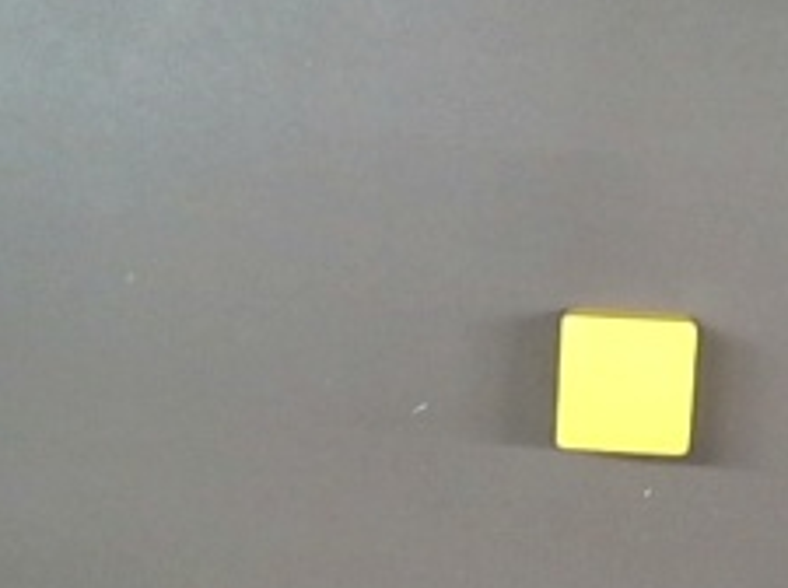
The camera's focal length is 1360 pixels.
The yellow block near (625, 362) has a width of 5.1 centimetres.
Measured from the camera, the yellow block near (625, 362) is 50.5 centimetres away.
